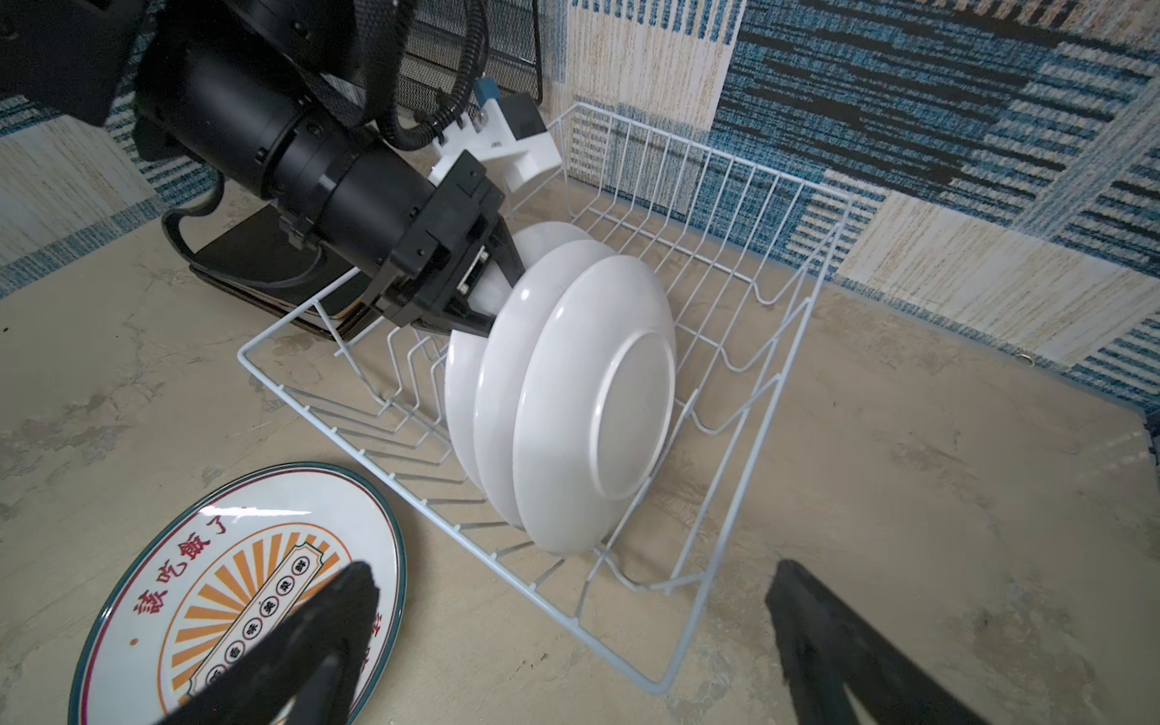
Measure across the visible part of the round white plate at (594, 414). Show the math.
Physical size ≈ 18.1 cm
Opposite edges: (560, 554), (630, 257)
Size in the image = √((630 − 560)² + (554 − 257)²) = 305 px
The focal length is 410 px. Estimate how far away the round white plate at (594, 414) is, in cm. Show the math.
Depth = focal length × physical size ÷ size in the image = 410 × 18.1 ÷ 305 = 24.3 cm
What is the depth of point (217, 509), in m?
0.316
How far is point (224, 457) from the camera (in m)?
0.360
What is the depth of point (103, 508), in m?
0.332
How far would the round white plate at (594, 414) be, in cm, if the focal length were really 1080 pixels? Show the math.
Depth = focal length × physical size ÷ size in the image = 1080 × 18.1 ÷ 305 = 64.1 cm
